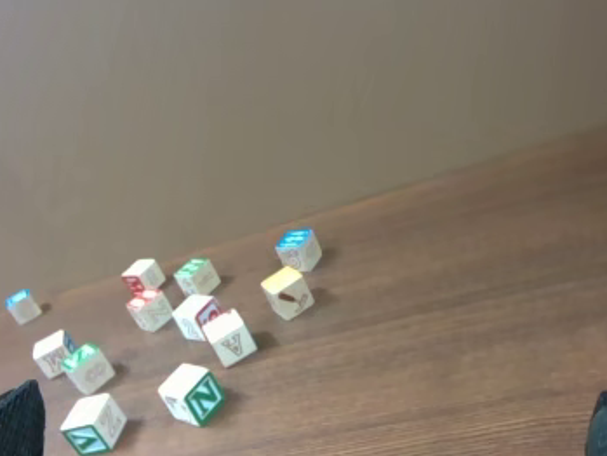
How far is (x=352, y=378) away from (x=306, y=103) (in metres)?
0.311

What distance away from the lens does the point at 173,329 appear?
547 millimetres

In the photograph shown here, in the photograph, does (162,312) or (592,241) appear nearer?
(592,241)

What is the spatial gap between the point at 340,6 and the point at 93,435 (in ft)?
1.412

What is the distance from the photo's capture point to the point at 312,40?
0.559m

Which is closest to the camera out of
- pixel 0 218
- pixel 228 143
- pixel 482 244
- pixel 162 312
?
pixel 482 244

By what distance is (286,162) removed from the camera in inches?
24.69

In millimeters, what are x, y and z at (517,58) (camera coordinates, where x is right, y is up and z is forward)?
(210, 167, 543)

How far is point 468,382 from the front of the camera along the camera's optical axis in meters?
0.345

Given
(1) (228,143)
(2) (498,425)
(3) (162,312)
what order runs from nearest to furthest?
1. (2) (498,425)
2. (3) (162,312)
3. (1) (228,143)

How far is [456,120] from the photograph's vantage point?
1.905 feet

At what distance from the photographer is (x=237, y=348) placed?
454mm

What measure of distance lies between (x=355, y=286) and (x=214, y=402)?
15.1 centimetres

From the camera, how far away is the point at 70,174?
66.9cm

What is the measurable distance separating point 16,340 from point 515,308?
22.40 inches

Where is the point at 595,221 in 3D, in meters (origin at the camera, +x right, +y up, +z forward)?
(0.228, 0.005, 0.433)

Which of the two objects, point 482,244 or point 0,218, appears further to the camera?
point 0,218

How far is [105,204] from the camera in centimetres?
68.4

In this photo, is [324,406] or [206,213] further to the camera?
[206,213]

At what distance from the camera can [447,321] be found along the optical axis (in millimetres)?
402

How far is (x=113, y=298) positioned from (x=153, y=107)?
228 millimetres

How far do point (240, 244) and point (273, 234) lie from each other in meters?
0.042

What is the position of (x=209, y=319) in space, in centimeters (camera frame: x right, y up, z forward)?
(-8.3, -8.1, 50.5)
